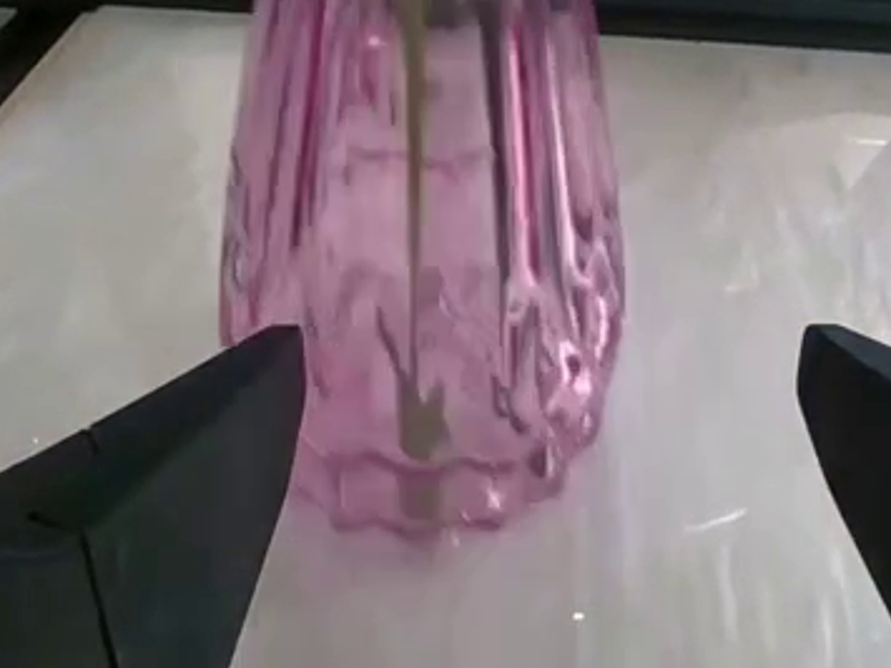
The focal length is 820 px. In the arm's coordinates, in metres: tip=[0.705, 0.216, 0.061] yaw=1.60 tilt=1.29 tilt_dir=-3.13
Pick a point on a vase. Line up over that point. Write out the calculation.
Vase: at (445, 423)
Going straight down, the gripper lands at: (552, 524)
Offset right in the picture ≈ -0.018 m
Offset up in the picture ≈ 0.011 m
Picture right, in the arm's axes = (cos(yaw), sin(yaw)) = (cos(1.60), sin(1.60)) = (-0.029, 1.000)
Picture up, in the arm's axes = (-sin(yaw), cos(yaw)) = (-1.000, -0.029)
Move = offset right × picture right + offset up × picture up = -0.018 × (-0.029, 1.000) + 0.011 × (-1.000, -0.029) = (-0.010, -0.018) m
Target = tip + move = (0.705, 0.216) + (-0.010, -0.018) = (0.695, 0.198) m
Length of the move = √((-0.010)² + (-0.018)²) = 0.021 m
Lined up before moving (within 0.02 m)? 0.021 ≥ 0.02, so no
